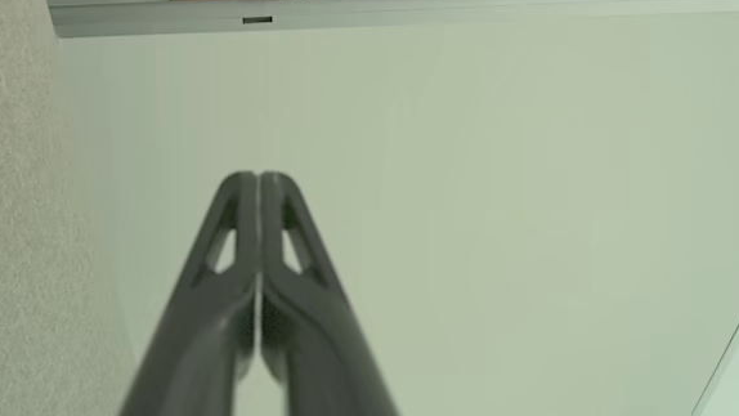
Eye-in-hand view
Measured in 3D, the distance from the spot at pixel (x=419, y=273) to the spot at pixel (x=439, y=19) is 16.1 in.
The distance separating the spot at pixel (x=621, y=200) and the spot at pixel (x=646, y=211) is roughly 1.8 in.
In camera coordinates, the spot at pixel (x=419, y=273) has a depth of 39.6 in.
